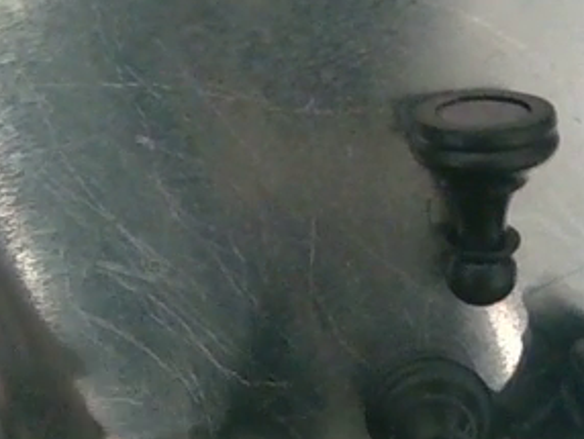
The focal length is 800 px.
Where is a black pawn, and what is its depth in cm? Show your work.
Pixel: (478, 139)
Endpoints: (483, 90), (483, 305)
Size in the image = 305 - 90 = 215 px
Real size: about 2.5 cm
Depth = focal length * real size / size in the image = 800 * 2.5 / 215 = 9.3 cm
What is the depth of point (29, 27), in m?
0.098
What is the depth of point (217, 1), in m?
0.096
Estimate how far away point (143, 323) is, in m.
0.105
